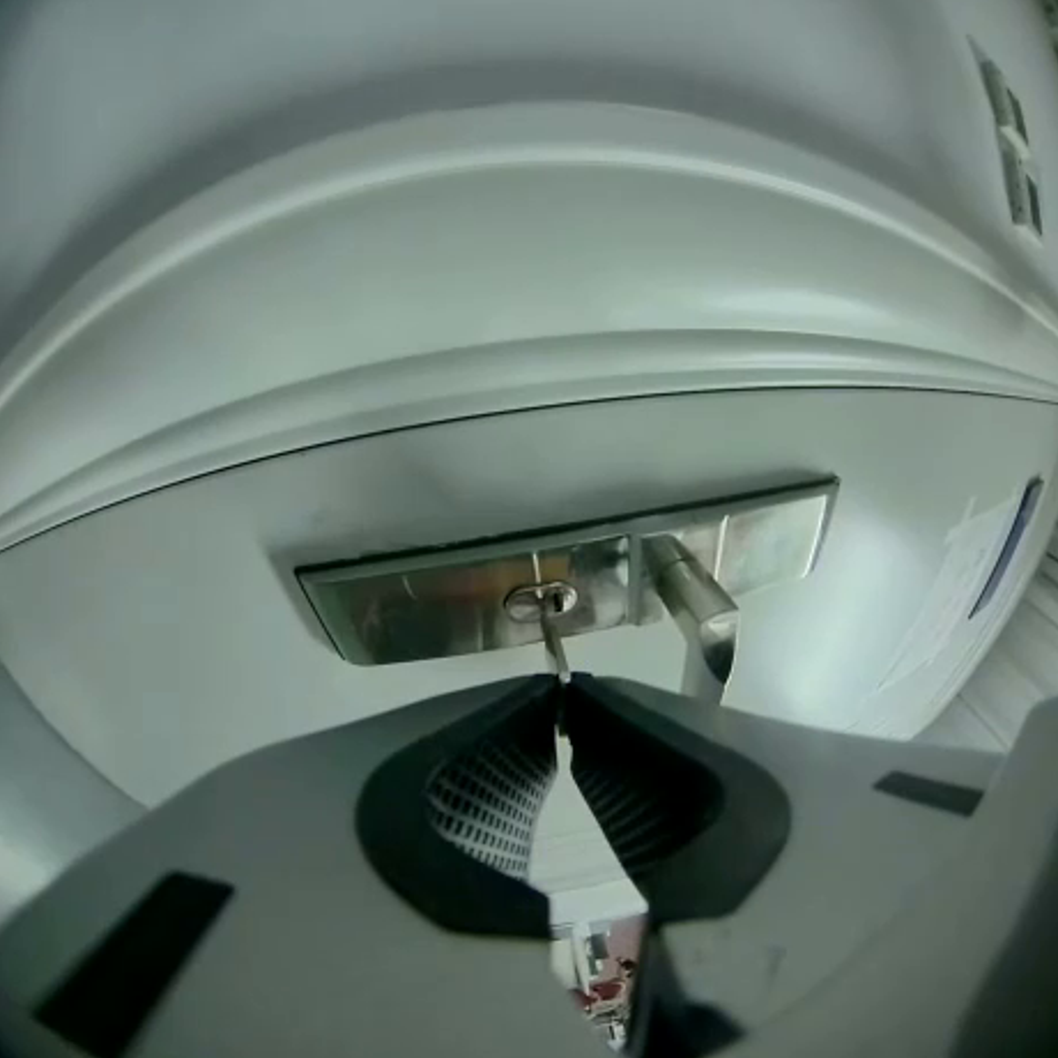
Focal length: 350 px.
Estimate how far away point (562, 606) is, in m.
0.181
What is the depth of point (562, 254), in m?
0.104
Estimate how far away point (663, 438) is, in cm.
16.1
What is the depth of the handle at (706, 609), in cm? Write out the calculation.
True size ≈ 2.9 cm
Edge pixels: (674, 622), (733, 600)
Size in pixels = √((733 - 674)² + (622 - 600)²) = 63 px
Depth = focal length × true size / size in pixels = 350 × 2.9 / 63 = 16.1 cm
